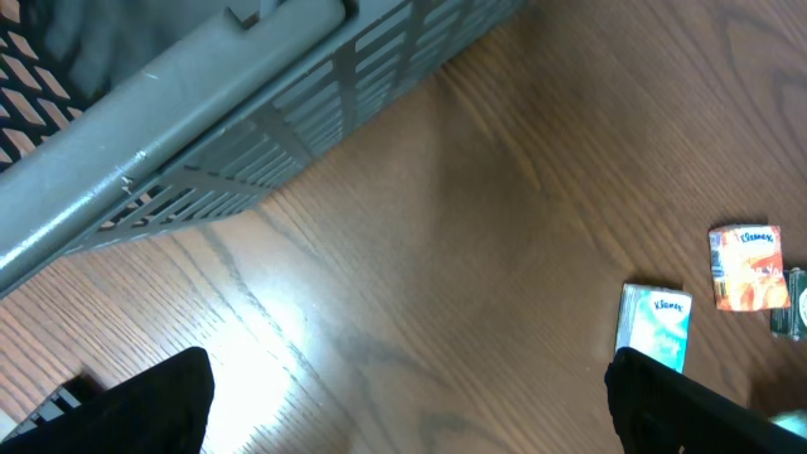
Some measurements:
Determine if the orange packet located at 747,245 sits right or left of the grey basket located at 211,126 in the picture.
right
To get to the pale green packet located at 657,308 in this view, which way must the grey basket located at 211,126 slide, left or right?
right
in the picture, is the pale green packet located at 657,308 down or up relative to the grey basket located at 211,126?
down
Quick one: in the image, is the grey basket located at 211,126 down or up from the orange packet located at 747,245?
up
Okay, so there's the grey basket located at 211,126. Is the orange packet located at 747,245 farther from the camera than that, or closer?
farther
